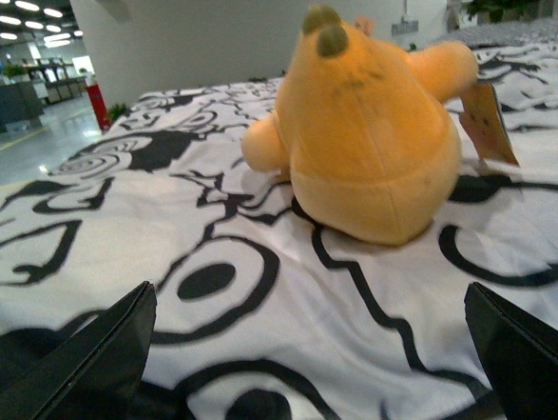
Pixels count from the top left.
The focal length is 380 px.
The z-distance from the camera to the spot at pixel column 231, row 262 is 23.5 centimeters.
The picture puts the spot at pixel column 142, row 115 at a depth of 92.5 centimeters.
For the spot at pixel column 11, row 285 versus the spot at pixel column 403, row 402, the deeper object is the spot at pixel column 11, row 285.
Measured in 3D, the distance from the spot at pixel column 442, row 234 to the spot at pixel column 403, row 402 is 11.6 centimeters.
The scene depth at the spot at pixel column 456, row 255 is 21.5 centimeters.
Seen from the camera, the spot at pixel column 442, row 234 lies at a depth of 23.5 centimeters.
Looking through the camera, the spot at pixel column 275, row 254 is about 23.9 centimeters away.
